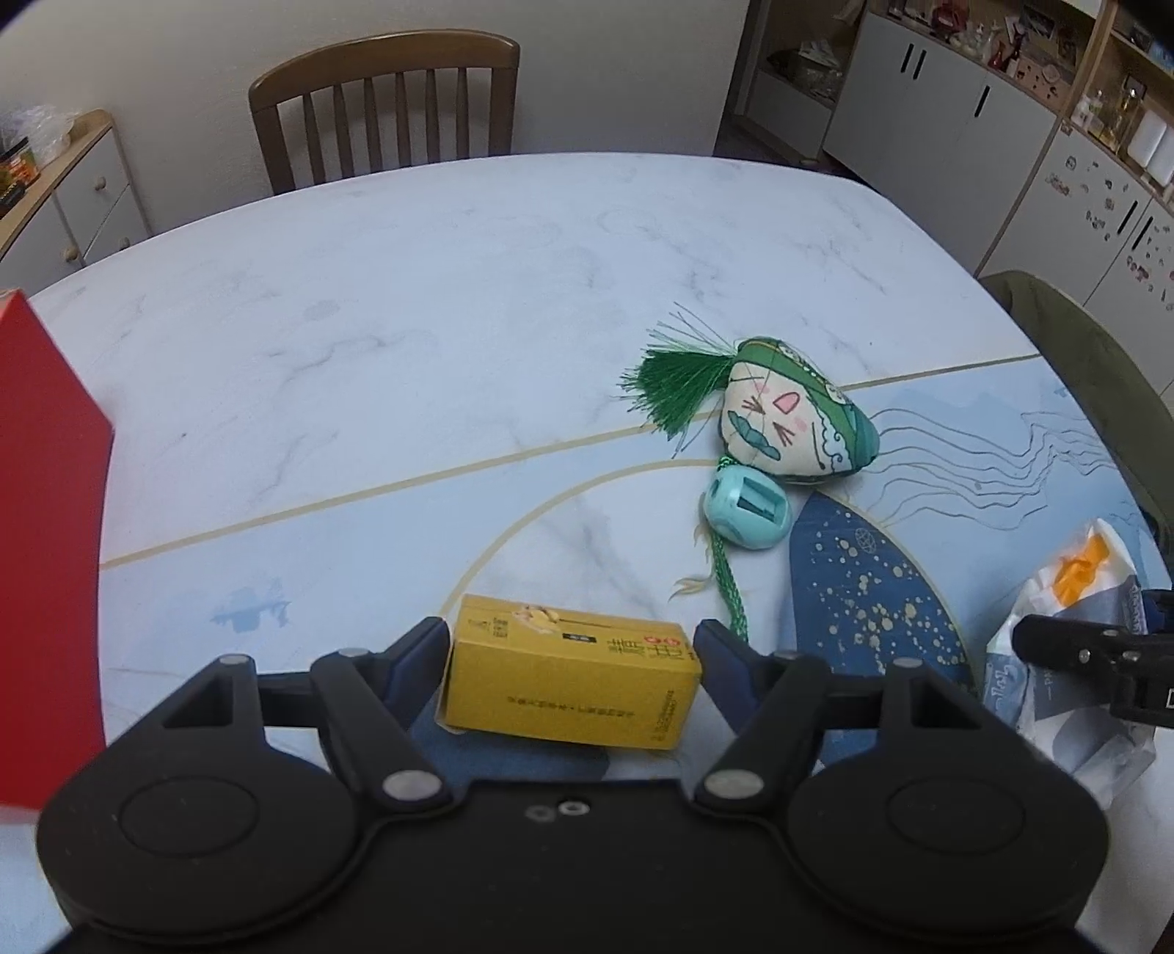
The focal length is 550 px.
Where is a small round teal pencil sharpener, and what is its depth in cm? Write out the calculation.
Position in the image: (743, 505)
Endpoints: (731, 541), (767, 475)
Span in pixels = sqrt((767 - 731)^2 + (541 - 475)^2) = 75 px
Physical span: about 3.1 cm
Depth = focal length * physical span / span in pixels = 550 * 3.1 / 75 = 22.7 cm
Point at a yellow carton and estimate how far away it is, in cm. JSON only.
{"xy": [527, 671], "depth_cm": 13.6}
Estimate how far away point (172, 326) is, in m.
0.264
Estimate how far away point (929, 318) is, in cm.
34.3
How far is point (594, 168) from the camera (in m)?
0.390
